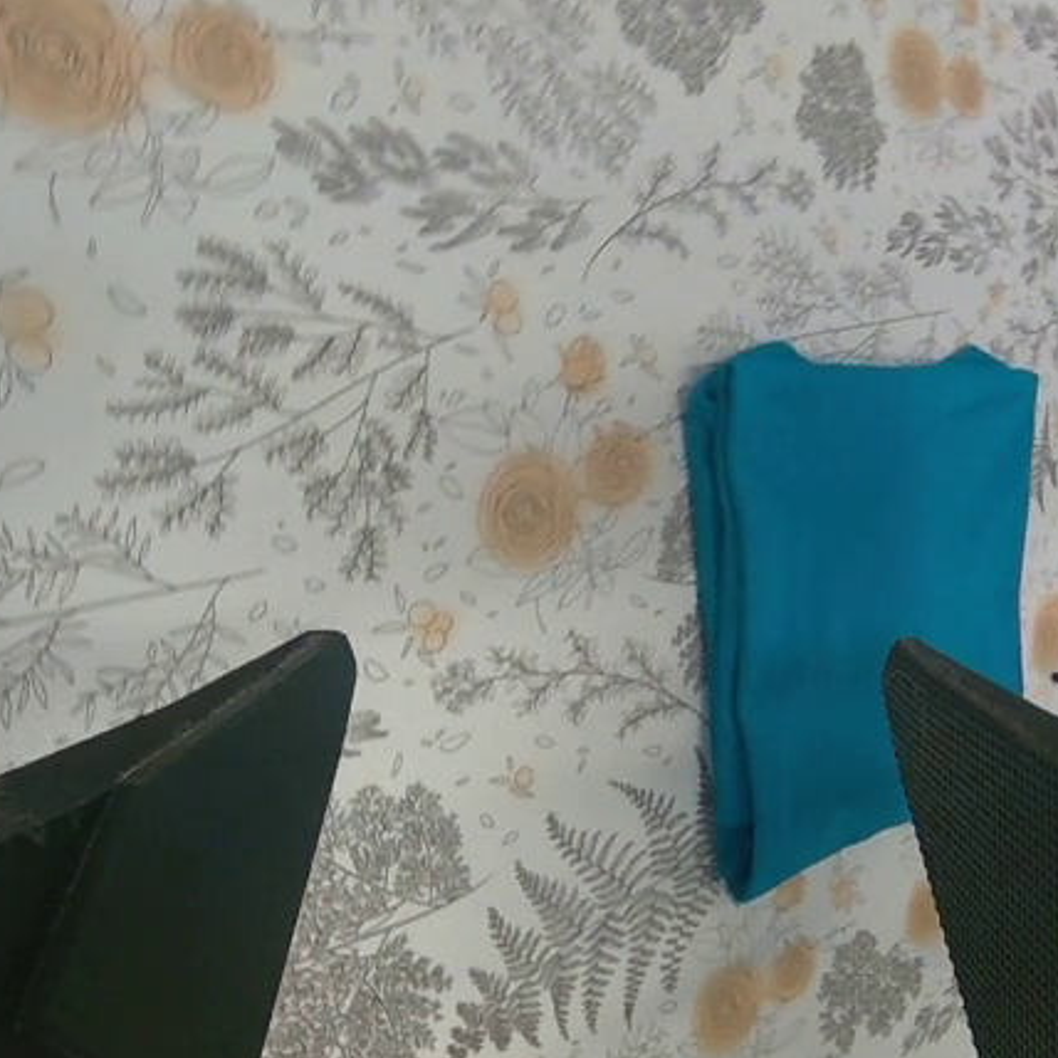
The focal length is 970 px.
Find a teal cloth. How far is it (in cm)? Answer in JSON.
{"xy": [861, 493], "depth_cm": 41.8}
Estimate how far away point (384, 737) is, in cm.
30.5
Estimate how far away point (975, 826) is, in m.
0.110
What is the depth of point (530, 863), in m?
0.343
